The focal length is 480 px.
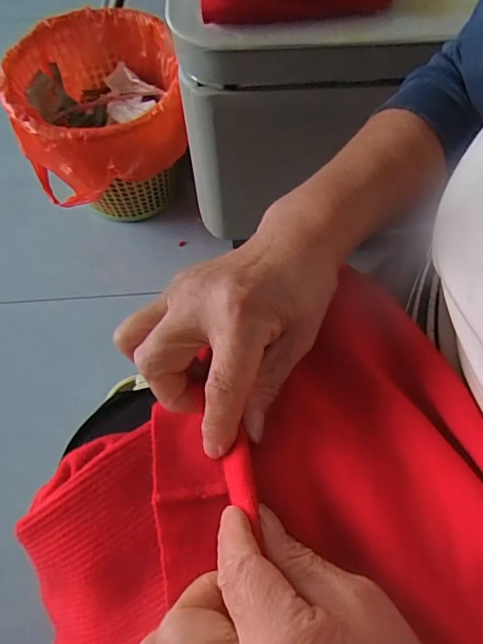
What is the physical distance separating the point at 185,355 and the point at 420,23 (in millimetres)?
463

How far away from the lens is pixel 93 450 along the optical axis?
26.3 cm

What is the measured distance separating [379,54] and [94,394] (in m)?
0.624

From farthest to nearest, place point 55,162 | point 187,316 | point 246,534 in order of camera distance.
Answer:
point 55,162 → point 187,316 → point 246,534

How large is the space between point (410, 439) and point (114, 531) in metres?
0.159

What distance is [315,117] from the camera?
58.6 cm

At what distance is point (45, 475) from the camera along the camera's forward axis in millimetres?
748

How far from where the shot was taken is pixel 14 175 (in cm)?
105.3

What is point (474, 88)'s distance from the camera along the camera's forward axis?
29.2 cm

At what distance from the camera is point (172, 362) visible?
234mm

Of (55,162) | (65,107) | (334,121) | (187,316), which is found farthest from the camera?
(65,107)

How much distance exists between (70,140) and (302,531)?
0.664 metres

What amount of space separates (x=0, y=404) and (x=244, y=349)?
0.694m

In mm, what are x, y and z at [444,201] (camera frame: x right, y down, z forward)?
(109, -65, 256)

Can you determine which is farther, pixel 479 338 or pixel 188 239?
pixel 188 239

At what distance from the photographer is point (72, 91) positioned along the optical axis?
3.099ft

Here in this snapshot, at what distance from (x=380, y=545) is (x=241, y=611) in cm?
8.1

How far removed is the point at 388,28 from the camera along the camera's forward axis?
491 mm

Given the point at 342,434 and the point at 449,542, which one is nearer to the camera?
the point at 449,542

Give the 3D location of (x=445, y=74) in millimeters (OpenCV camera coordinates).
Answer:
(140, -169, 329)

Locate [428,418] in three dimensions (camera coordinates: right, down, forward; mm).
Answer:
(98, 51, 248)

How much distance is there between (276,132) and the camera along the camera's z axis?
615 mm

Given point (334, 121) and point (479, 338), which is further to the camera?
point (334, 121)
